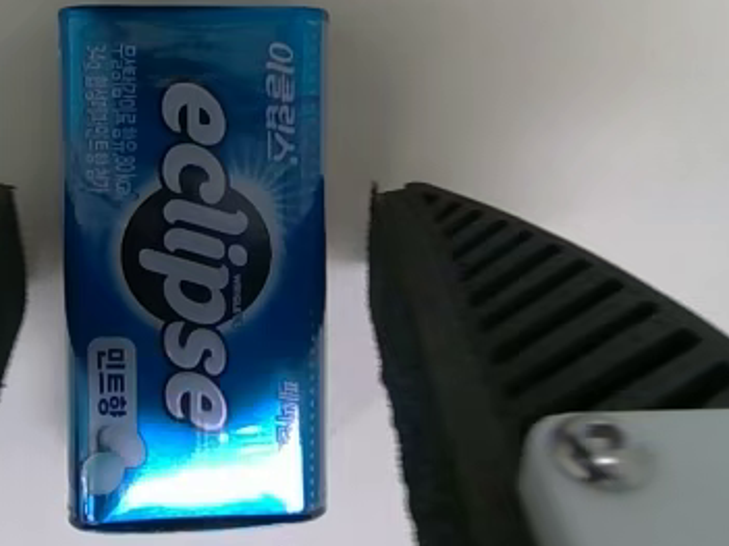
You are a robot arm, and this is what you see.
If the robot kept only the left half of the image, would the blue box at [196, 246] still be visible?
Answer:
yes
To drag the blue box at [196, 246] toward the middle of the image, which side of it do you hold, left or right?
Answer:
right
